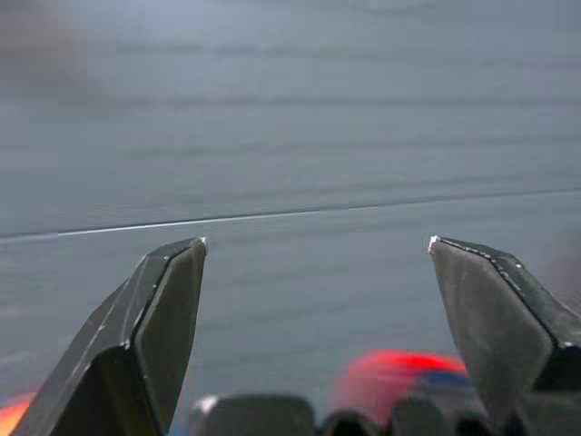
Input: what depth is the spot at 449,86 at
(in cm) Reply in plain English.
Output: I'd say 23.1cm.
Input: Give the depth of the spot at 189,163 relative to the camera. (in cm) Reply in plain English.
Output: Maybe 19.9cm.
Input: Please compute the straight-line distance between the spot at 189,163 and the spot at 154,146. (in cm) Reply in plain English.
Output: About 2.0cm.
Input: Work out how far the spot at 436,251 is from the camera's viewpoint. (in cm) Reply in plain English.
Output: 10.1cm.
Input: Tell me the distance from the viewpoint to the spot at 154,89. (in cm) Reply in plain English.
Output: 18.4cm, roughly.
Input: How far away from the viewer does the spot at 154,146 sit (cm)? Reply in plain English.
Output: It's roughly 19.1cm from the lens.
